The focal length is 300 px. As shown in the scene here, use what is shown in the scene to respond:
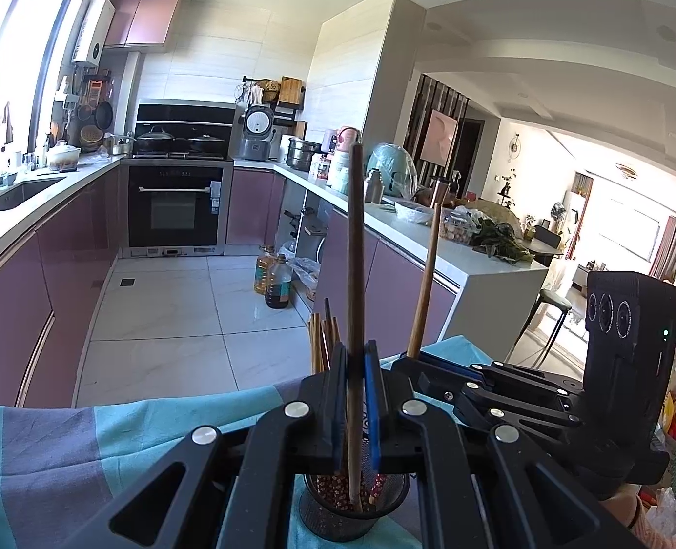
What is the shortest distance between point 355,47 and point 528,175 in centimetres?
389.4

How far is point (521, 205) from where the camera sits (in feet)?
14.17

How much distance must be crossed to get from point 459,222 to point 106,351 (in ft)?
5.78

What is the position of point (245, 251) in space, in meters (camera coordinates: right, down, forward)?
(-0.813, -0.206, 2.566)

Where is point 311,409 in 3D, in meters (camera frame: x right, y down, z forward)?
(-0.008, 0.039, 0.081)

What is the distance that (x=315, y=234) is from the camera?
178.1cm

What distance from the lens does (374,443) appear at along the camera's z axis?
0.239 ft

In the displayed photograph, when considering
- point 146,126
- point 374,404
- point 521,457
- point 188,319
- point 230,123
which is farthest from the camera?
point 230,123

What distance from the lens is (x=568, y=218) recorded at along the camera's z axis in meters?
3.85

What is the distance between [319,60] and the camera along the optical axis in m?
2.34

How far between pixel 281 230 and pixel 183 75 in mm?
1794

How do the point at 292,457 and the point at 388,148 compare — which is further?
the point at 388,148

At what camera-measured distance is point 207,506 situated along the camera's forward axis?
0.161 feet

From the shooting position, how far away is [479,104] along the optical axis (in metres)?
3.73

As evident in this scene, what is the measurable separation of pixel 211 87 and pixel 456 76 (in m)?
3.04

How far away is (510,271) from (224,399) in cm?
95.2

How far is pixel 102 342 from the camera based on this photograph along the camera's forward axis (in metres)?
1.20

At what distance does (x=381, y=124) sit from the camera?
1.83 meters

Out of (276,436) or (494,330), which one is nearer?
(276,436)

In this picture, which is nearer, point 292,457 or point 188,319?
point 292,457

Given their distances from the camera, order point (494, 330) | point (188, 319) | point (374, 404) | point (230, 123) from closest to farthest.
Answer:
1. point (374, 404)
2. point (494, 330)
3. point (188, 319)
4. point (230, 123)

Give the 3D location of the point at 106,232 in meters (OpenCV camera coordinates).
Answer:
(-1.636, -0.292, 1.640)

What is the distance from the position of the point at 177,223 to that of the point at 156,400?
2241 millimetres
